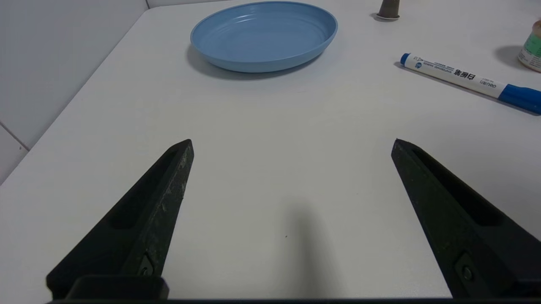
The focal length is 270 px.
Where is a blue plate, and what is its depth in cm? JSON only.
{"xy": [260, 37], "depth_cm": 39.6}
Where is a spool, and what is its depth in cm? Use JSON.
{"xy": [526, 55], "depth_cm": 30.4}
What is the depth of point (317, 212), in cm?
19.7
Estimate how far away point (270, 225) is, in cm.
19.2
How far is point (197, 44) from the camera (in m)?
0.360
